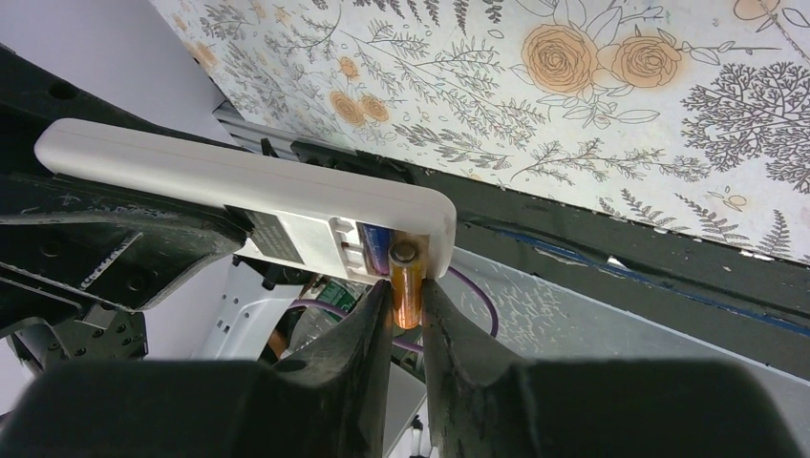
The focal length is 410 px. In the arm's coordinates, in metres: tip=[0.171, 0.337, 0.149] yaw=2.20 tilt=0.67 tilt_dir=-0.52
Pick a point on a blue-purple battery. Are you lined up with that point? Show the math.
Blue-purple battery: at (376, 240)
Spot straight below the gripper: (581, 52)
Error right in the image ≈ -0.010 m
Error up in the image ≈ 0.029 m, ignoring height (the point only appears below the landing spot because of the viewpoint)
Image right, in the arm's axes = (cos(yaw), sin(yaw)) = (cos(2.20), sin(2.20)) = (-0.589, 0.808)
Image up, in the arm's axes = (-sin(yaw), cos(yaw)) = (-0.808, -0.589)
Move = error right * image right + error up * image up = -0.010 * (-0.589, 0.808) + 0.029 * (-0.808, -0.589) = (-0.018, -0.025) m
Goal = tip + move = (0.171, 0.337) + (-0.018, -0.025) = (0.153, 0.312) m
Length of the move = sqrt((-0.018)^2 + (-0.025)^2) = 0.031 m
Lined up (within 0.02 m)? 0.031 >= 0.02, so no
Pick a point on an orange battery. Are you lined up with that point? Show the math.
Orange battery: at (405, 278)
Spot straight below the gripper: (581, 52)
Error right in the image ≈ 0.003 m
Error up in the image ≈ 0.023 m, ignoring height (the point only appears below the landing spot because of the viewpoint)
Image right, in the arm's axes = (cos(yaw), sin(yaw)) = (cos(2.20), sin(2.20)) = (-0.589, 0.808)
Image up, in the arm's axes = (-sin(yaw), cos(yaw)) = (-0.808, -0.589)
Move = error right * image right + error up * image up = 0.003 * (-0.589, 0.808) + 0.023 * (-0.808, -0.589) = (-0.020, -0.011) m
Goal = tip + move = (0.171, 0.337) + (-0.020, -0.011) = (0.151, 0.326) m
Length of the move = sqrt((-0.020)^2 + (-0.011)^2) = 0.023 m
Lined up (within 0.02 m)? 0.023 >= 0.02, so no
